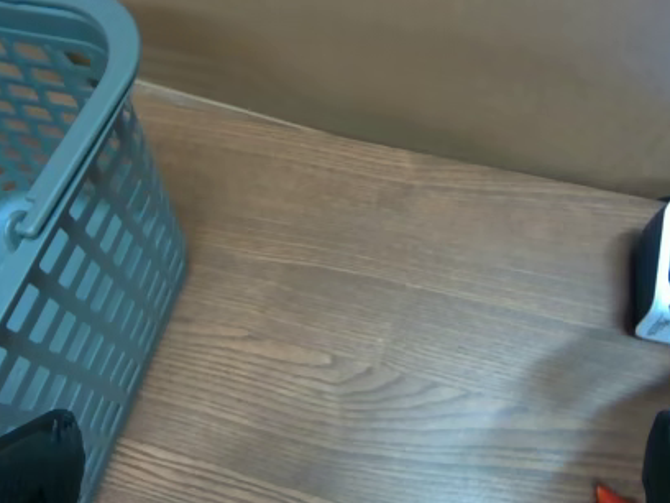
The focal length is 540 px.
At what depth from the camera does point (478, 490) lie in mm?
458

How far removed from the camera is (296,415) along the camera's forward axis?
0.497m

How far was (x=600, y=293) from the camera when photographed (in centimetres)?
53.1

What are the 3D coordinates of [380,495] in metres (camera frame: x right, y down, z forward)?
(0.040, 0.212, 0.462)

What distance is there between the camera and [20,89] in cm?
44.8

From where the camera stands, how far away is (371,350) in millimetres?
520

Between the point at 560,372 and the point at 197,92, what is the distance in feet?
1.751

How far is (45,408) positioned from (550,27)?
475mm

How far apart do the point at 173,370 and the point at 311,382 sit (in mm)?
135

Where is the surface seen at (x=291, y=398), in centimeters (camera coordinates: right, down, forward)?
(-4.1, 13.8, 50.4)

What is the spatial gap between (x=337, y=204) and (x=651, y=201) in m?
0.348

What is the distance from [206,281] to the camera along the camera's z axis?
0.565m

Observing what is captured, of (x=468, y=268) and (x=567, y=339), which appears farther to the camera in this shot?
(x=468, y=268)

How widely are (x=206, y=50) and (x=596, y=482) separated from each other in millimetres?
593

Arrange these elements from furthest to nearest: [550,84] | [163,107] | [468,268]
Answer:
[163,107]
[468,268]
[550,84]

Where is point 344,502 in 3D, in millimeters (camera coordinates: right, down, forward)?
(8, 218, 462)

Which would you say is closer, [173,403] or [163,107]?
[173,403]

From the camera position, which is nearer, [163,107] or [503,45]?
[503,45]

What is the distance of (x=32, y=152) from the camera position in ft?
1.700

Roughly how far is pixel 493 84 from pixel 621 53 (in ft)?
0.379

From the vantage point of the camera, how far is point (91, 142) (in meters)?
0.295

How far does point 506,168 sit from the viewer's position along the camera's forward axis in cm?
60.6

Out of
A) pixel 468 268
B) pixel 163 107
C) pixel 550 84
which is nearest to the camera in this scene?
pixel 550 84
